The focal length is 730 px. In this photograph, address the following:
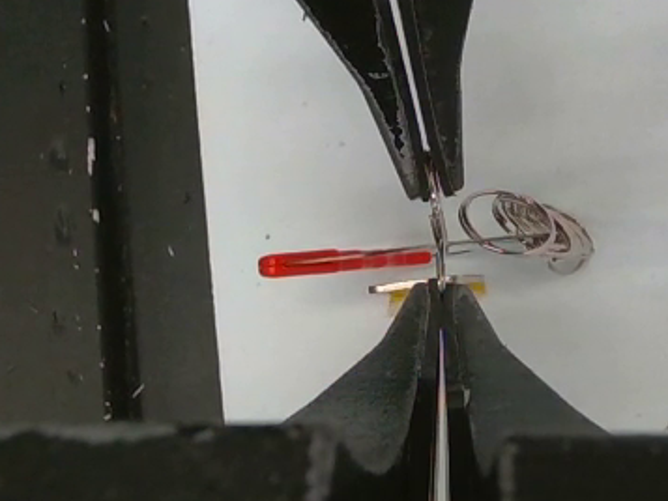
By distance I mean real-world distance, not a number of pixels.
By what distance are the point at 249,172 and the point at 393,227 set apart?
0.207 ft

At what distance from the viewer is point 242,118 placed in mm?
311

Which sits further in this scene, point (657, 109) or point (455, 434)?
point (657, 109)

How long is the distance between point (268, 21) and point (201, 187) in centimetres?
7.7

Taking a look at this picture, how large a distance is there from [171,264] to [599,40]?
20.7 cm

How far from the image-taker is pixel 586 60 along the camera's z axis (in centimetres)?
30.7

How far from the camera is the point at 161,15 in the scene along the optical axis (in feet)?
1.07

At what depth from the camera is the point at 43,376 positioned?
0.30m

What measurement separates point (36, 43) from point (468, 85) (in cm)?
17.9

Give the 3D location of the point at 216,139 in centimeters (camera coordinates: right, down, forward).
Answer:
(-4.8, -4.6, 31.1)

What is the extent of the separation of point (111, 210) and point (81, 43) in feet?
0.23

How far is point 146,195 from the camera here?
1.033ft

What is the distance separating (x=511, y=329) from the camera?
0.29 metres

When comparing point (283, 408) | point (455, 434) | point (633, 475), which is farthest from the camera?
point (283, 408)

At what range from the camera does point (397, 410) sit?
84mm

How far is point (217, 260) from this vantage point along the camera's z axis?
0.30 metres

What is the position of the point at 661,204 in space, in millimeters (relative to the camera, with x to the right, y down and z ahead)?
(140, -19, 296)

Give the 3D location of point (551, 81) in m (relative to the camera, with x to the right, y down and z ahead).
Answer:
(0.094, -0.074, 0.306)

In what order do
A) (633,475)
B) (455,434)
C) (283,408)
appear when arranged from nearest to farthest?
1. (633,475)
2. (455,434)
3. (283,408)

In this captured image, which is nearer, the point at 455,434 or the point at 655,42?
the point at 455,434

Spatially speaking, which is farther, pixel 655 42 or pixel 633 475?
pixel 655 42

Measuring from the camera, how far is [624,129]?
301mm

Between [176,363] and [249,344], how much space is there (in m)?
0.03
